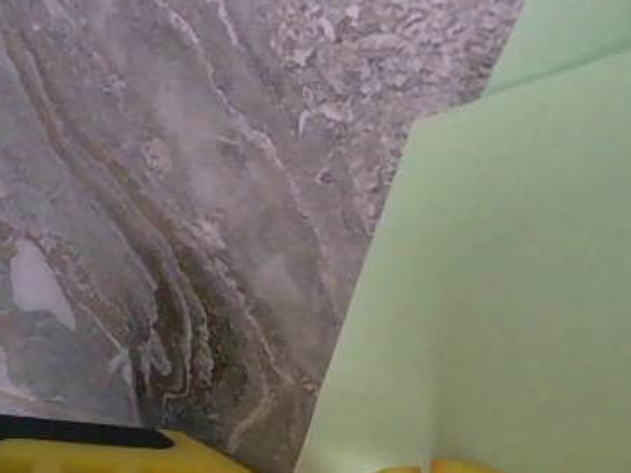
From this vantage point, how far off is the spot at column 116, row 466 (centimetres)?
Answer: Roughly 11.8 cm from the viewpoint.
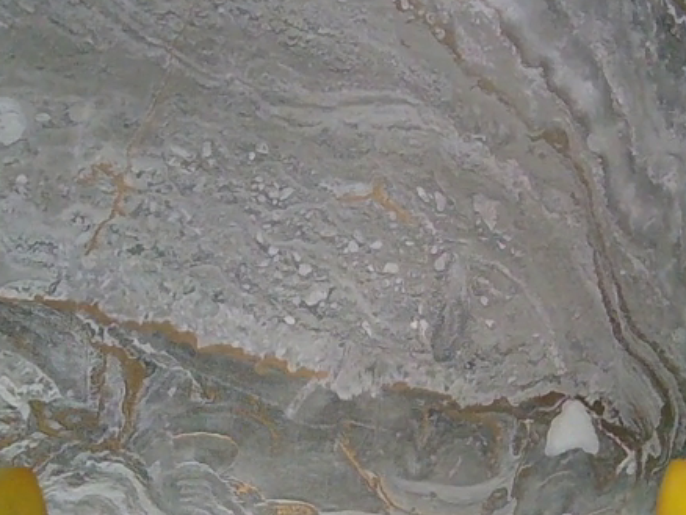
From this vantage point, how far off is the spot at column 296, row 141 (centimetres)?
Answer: Roughly 15.7 cm from the viewpoint.
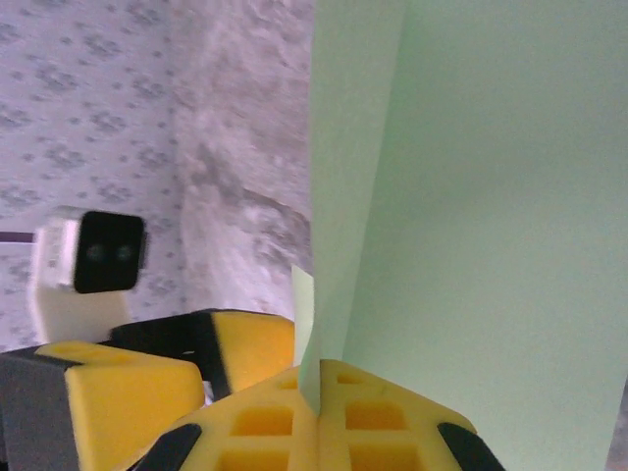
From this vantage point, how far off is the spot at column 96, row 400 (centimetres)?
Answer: Roughly 11.3 cm from the viewpoint.
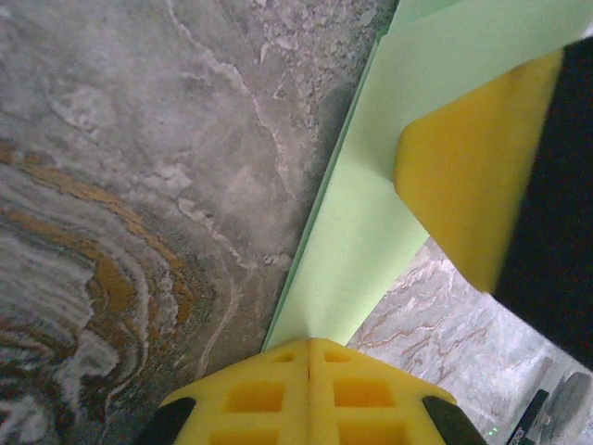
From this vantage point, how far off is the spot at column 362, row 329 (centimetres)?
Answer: Roughly 11.3 cm from the viewpoint.
